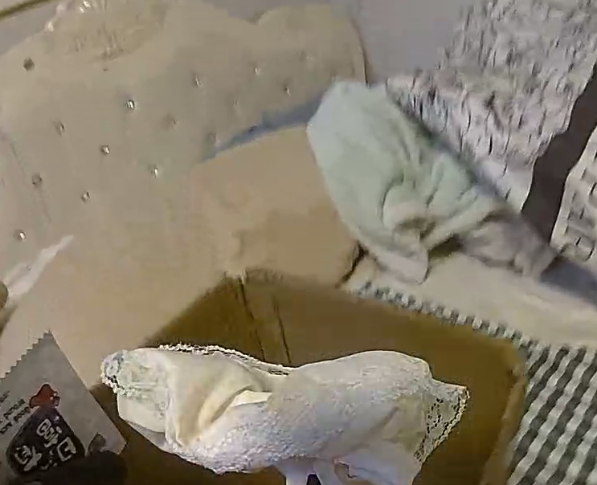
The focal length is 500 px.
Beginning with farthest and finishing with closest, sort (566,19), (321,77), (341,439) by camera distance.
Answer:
(321,77)
(566,19)
(341,439)

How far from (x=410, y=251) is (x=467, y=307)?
0.100m

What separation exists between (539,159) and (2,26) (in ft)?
3.855

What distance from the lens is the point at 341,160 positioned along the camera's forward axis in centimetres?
63.9

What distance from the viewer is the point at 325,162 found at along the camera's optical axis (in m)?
0.648

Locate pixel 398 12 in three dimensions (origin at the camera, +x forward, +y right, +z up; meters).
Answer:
(1.431, 0.283, 0.743)

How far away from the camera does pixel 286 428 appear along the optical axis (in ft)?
0.298

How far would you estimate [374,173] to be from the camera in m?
0.615

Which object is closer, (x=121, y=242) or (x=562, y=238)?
(x=562, y=238)

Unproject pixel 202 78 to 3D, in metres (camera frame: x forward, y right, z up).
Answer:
(1.257, -0.258, 0.444)

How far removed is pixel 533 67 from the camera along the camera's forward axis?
21.29 inches

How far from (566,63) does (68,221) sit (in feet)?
3.351

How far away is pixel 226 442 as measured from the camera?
93 millimetres

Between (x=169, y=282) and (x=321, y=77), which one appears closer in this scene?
(x=169, y=282)

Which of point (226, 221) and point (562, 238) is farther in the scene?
point (226, 221)

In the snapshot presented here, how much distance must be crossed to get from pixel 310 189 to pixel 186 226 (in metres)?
0.161

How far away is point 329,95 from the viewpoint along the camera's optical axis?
0.745m

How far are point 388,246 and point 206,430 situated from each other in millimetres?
524

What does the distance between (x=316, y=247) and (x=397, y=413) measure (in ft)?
1.651

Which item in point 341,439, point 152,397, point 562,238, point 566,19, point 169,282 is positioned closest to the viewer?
point 341,439

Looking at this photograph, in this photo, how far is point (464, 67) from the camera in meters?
0.802

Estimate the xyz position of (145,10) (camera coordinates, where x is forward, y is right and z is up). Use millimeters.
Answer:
(1160, -402, 623)

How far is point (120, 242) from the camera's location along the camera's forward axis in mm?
583
